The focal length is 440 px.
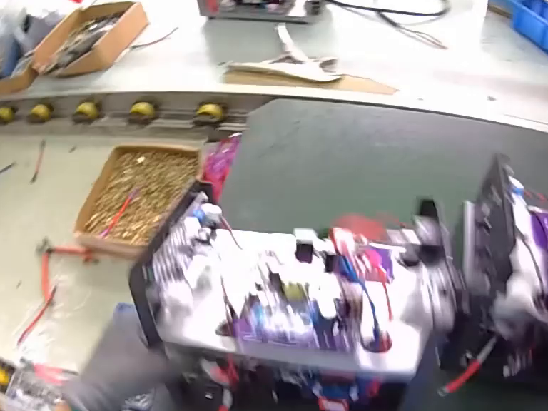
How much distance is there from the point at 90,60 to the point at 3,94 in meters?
0.284

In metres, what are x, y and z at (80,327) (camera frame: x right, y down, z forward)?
(-0.314, 0.193, 0.639)

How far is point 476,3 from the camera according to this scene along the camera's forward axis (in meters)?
0.918

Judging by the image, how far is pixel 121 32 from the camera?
2.912ft

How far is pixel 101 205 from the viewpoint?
0.736 m

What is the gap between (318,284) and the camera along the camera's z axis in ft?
1.279

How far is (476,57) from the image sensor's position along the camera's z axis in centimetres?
78.1

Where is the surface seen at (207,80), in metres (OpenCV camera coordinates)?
(-0.128, -0.244, 0.821)

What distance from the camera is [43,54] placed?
0.924 m

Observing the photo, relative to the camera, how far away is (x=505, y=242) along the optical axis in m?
0.310

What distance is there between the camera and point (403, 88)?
0.733m

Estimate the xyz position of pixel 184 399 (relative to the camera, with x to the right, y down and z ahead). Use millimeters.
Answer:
(-93, 198, 411)

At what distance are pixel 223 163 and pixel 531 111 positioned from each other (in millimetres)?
558

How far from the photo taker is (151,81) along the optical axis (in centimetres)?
85.2
